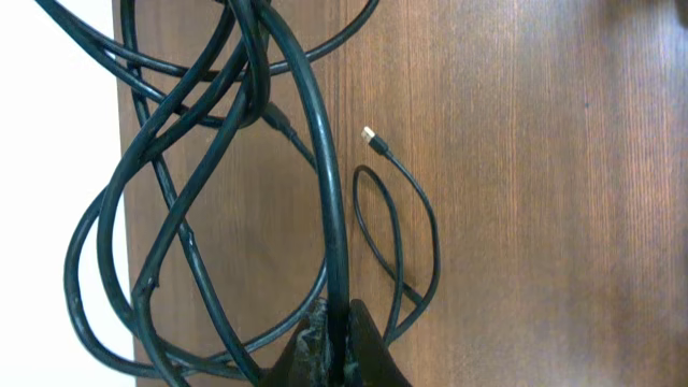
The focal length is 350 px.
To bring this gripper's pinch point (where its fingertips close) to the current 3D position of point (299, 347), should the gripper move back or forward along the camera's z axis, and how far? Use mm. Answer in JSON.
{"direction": "back", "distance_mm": 29}

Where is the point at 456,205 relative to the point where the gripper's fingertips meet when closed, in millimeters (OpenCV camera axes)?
(120, -21, 277)

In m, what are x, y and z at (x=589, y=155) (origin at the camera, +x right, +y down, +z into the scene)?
(0.229, -0.036, 0.324)

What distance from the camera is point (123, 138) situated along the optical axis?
22.69 inches

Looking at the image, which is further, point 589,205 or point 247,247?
point 247,247

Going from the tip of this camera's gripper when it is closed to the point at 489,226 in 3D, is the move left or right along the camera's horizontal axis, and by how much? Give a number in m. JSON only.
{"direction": "right", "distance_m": 0.151}

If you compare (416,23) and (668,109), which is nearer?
(668,109)

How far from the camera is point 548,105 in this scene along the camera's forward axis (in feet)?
1.102

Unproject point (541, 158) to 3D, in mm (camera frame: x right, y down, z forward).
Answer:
(192, -35, 340)

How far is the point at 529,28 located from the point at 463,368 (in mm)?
357

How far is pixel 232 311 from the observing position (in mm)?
498

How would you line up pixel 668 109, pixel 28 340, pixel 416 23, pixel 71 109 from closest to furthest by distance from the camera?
pixel 668 109 < pixel 416 23 < pixel 28 340 < pixel 71 109

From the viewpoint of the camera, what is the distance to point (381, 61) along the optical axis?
1.306 ft

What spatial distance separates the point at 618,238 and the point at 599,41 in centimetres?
18.2

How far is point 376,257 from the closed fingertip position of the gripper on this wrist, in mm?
318

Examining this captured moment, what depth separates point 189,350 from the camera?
53.8 cm

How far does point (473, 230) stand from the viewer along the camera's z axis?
0.367 m

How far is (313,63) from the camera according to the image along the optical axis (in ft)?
1.417

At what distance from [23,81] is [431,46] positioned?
21.02 inches

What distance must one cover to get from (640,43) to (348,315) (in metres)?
0.378

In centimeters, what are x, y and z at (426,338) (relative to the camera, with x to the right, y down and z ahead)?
(9.1, 16.2, 39.0)

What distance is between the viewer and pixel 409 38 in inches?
15.17

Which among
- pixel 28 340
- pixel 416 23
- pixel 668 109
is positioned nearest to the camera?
pixel 668 109

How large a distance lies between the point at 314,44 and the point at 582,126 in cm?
30.6

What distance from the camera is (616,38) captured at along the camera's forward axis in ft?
1.027

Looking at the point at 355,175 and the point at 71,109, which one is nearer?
the point at 355,175

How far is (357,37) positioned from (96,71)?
1.430ft
